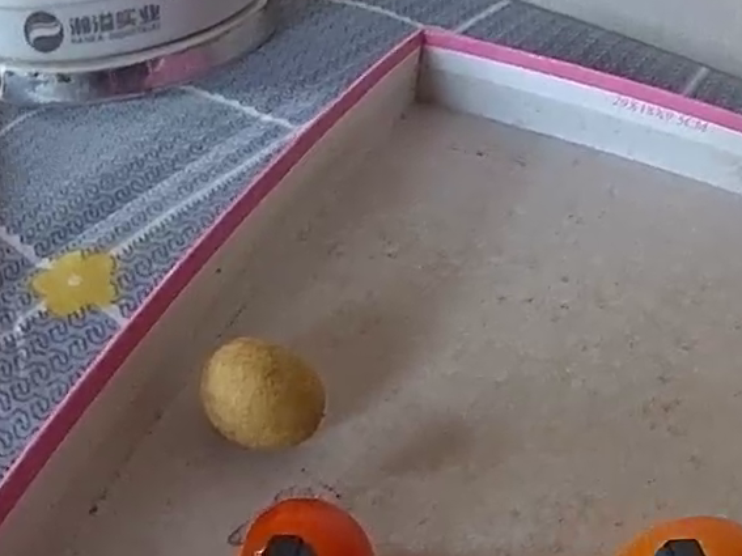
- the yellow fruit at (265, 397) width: 2.8 cm
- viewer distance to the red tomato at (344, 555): 14.4 cm
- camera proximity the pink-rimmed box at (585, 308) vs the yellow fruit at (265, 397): the yellow fruit
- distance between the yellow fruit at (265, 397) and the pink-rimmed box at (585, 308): 10.1 cm
